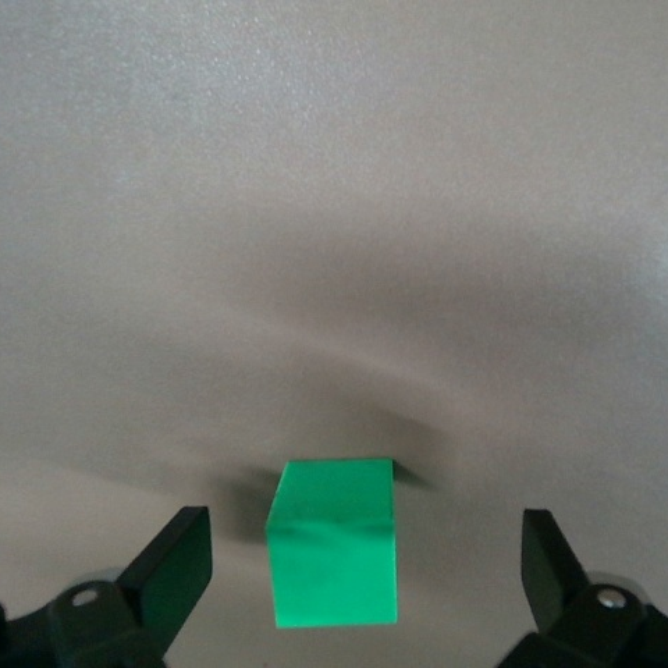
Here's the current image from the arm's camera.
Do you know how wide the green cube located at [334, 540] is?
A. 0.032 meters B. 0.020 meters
A
